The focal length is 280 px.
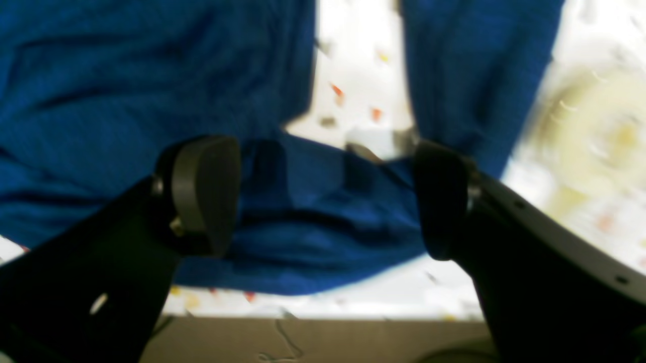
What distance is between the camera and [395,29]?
0.134 meters

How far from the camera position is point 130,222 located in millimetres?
62

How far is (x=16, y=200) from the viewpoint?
163 mm

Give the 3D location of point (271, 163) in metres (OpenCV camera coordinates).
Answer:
(-0.031, -0.011, 0.161)

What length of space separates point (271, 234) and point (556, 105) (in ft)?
0.552

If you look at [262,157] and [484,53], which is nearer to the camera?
[484,53]

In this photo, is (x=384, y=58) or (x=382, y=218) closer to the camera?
(x=384, y=58)

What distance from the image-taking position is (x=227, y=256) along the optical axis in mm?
182

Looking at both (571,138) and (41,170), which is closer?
(571,138)

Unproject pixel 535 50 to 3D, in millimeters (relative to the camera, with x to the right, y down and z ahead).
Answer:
(98, -61, 128)

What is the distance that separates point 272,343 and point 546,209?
0.203m

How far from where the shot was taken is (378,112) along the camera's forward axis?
0.487ft

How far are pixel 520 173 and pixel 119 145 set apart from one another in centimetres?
21.8

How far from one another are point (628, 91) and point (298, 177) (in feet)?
0.527

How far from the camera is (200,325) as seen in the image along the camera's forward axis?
0.202 m

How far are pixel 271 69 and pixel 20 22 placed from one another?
133mm

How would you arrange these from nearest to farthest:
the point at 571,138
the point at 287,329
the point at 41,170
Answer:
the point at 571,138
the point at 41,170
the point at 287,329

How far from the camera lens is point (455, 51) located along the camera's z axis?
131mm

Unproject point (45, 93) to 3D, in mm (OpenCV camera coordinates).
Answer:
(-153, -49, 149)

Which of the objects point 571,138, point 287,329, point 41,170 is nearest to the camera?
point 571,138

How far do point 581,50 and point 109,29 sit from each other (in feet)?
0.766

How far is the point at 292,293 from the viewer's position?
18.5 cm

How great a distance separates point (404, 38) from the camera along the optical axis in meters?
0.135
